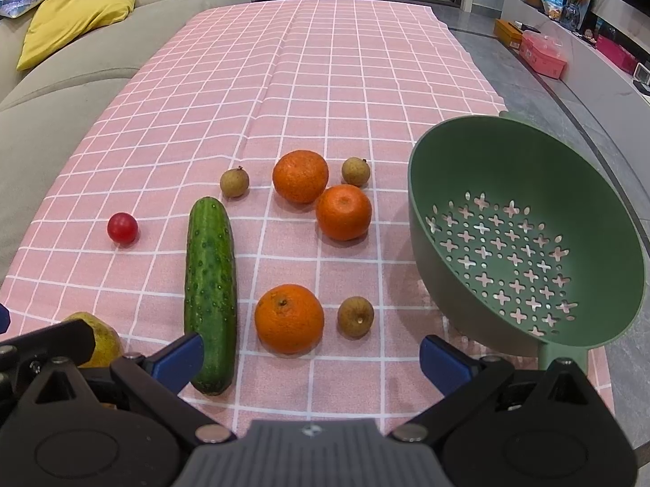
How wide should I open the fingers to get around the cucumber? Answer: About 3.5 centimeters
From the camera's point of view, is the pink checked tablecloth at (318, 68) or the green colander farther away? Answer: The pink checked tablecloth
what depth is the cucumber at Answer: About 20.7 centimeters
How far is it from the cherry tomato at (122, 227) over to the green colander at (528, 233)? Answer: About 36.8 centimeters
